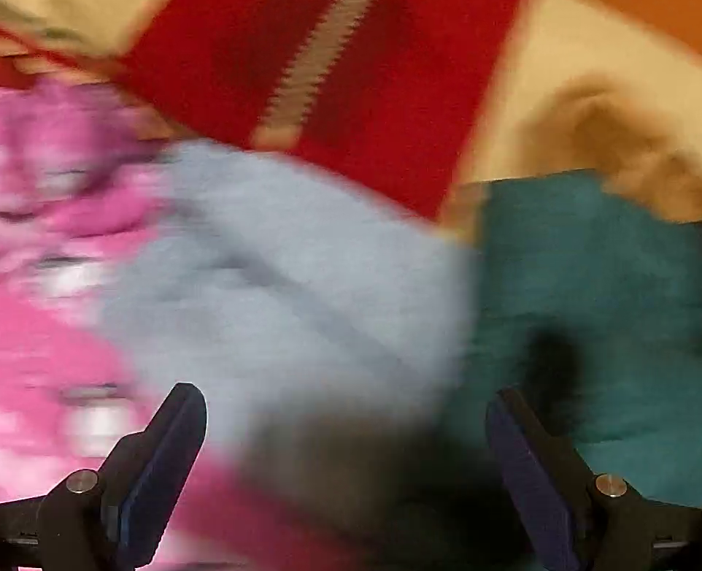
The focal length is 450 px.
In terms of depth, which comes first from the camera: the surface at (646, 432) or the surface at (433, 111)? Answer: the surface at (646, 432)
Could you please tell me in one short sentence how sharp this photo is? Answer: The photo is rather blurry, especially near the bottom centre.
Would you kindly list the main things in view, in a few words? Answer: Pink, grey and teal fabrics, a patterned textile, gripper fingers
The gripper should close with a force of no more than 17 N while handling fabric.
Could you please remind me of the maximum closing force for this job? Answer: 17 N
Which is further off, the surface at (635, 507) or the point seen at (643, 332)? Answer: the point seen at (643, 332)
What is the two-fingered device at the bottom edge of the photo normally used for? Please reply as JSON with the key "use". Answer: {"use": "grasping and holding objects"}
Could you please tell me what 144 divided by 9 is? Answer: It is 16.
